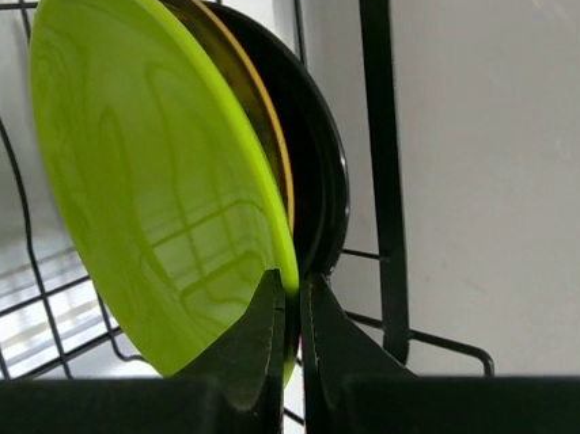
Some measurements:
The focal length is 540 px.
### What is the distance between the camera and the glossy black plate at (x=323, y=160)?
approx. 19.9 cm

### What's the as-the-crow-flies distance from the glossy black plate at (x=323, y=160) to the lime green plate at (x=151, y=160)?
approx. 6.2 cm

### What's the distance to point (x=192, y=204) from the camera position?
approx. 17.7 cm

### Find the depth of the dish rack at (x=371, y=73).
approx. 22.1 cm

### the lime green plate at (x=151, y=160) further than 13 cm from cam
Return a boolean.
true

